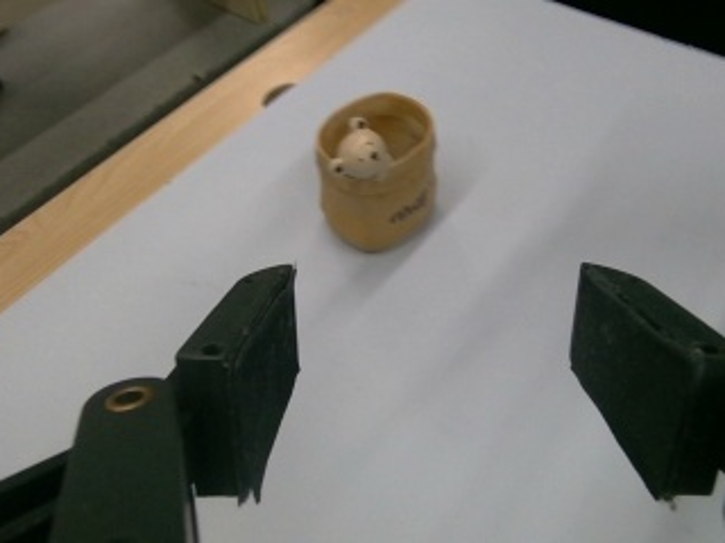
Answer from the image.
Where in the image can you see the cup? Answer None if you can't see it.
(377, 173)

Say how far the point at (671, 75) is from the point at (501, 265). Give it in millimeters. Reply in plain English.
Looks like 254 millimetres.

